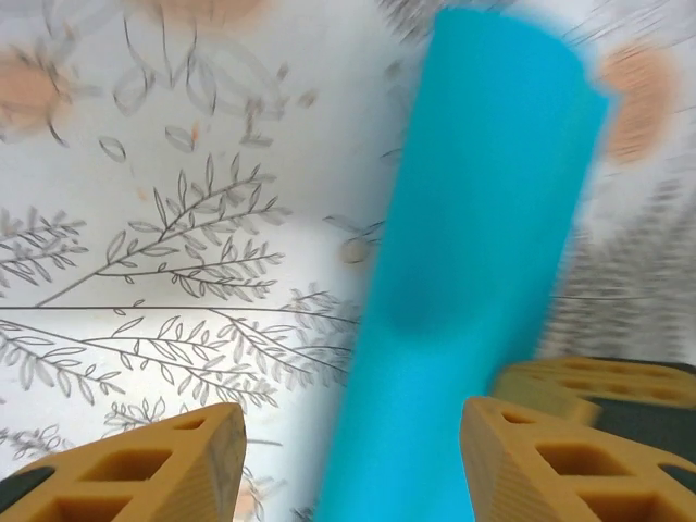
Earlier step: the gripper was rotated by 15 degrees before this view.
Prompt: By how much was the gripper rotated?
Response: The gripper was rotated by 15 degrees.

Prompt: Hey, which is nearer the camera, the point at (551, 23) or the point at (560, 250)?
Response: the point at (551, 23)

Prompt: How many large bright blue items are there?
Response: There is one large bright blue item.

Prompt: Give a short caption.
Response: Gripper over a blue sheet on leaf-patterned surface

Prompt: What is the distance between the point at (375, 498) and the blurred sheet at (479, 249), measured point to point in millimeters? No need to be exact.
Response: 96 mm

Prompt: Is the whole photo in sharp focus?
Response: No, partly blurred

Prompt: What's the depth to the point at (375, 498) in millimeters? No need to be exact.
Response: 153 mm

